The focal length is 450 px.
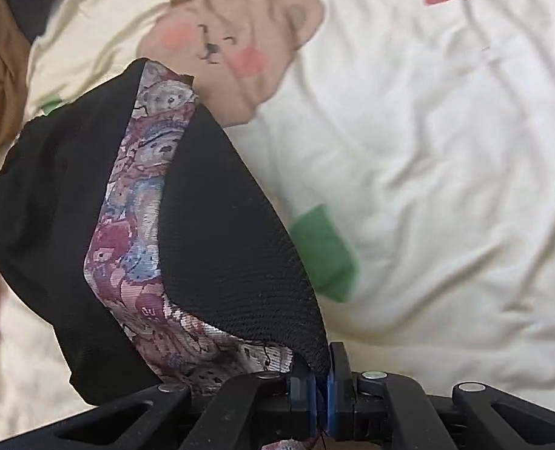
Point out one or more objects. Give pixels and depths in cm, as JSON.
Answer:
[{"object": "sheet", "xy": [447, 129], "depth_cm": 32.6}]

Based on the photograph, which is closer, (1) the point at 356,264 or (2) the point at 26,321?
(1) the point at 356,264

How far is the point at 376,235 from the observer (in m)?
0.33

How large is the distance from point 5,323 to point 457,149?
19.75 inches

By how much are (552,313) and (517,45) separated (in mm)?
224

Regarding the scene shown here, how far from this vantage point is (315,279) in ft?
1.10

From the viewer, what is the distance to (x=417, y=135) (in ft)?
1.09

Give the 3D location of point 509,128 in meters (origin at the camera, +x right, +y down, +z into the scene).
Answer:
(0.177, -0.077, 0.306)

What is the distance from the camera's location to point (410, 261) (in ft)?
1.03

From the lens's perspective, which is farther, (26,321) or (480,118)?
(26,321)

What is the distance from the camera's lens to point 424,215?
316 mm

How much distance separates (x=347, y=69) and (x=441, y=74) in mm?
81

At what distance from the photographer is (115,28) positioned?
500 millimetres

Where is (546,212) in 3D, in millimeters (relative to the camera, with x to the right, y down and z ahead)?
(190, -11, 277)

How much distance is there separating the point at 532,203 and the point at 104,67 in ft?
1.56

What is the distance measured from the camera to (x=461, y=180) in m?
0.31

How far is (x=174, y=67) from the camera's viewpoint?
444mm

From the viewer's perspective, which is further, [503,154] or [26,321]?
[26,321]
